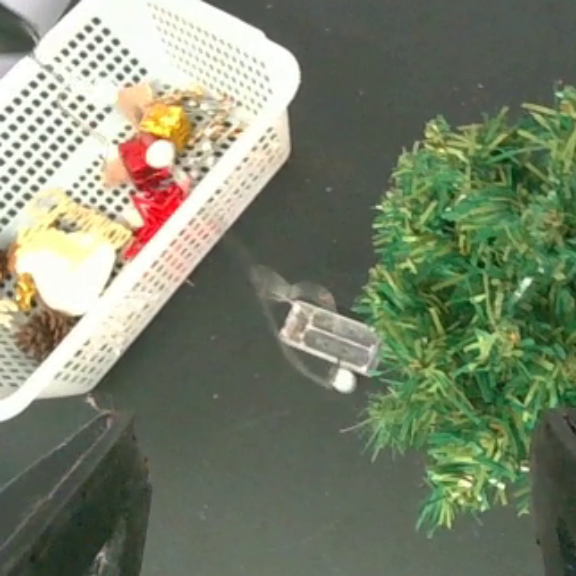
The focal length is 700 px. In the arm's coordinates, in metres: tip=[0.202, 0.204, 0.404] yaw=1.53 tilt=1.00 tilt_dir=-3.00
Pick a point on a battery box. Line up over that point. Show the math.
Battery box: at (330, 337)
Where the gripper would land: (520, 568)
Gap right in the picture ~ -0.119 m
Gap up in the picture ~ 0.157 m
Picture right, in the arm's axes = (cos(yaw), sin(yaw)) = (cos(1.53), sin(1.53)) = (0.041, 0.999)
Picture up, in the arm's axes = (-sin(yaw), cos(yaw)) = (-0.999, 0.041)
Move = gap right * picture right + gap up * picture up = -0.119 * (0.041, 0.999) + 0.157 * (-0.999, 0.041) = (-0.162, -0.112) m
Goal = tip + move = (0.202, 0.204) + (-0.162, -0.112) = (0.040, 0.092) m
Distance to move = sqrt((-0.162)**2 + (-0.112)**2) = 0.197 m
Already lined up (within 0.02 m)? 0.197 >= 0.02, so no
